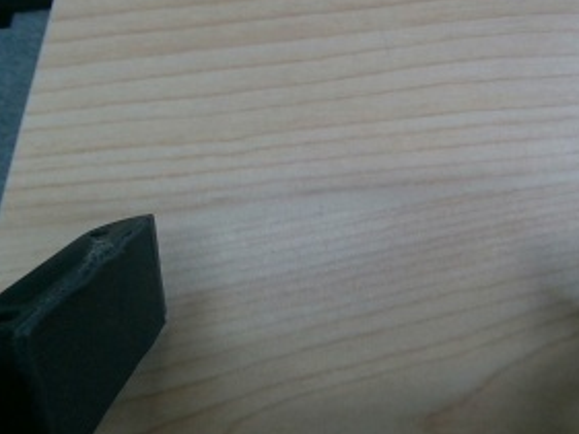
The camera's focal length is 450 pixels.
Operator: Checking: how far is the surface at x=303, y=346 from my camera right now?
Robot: The distance from the camera to the surface at x=303, y=346 is 9.7 cm.
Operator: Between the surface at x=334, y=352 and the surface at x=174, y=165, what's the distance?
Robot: As the crow flies, the surface at x=334, y=352 to the surface at x=174, y=165 is 6.5 cm.
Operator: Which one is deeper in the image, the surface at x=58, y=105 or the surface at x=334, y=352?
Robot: Of the surface at x=334, y=352 and the surface at x=58, y=105, the one sitting further away is the surface at x=58, y=105.
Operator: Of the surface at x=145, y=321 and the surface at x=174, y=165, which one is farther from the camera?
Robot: Of the surface at x=174, y=165 and the surface at x=145, y=321, the camera is farther from the surface at x=174, y=165.
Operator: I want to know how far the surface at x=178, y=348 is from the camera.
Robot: The distance from the camera to the surface at x=178, y=348 comes out to 10.1 cm.
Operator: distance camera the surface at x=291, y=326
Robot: In this image, the depth of the surface at x=291, y=326 is roughly 9.9 cm.
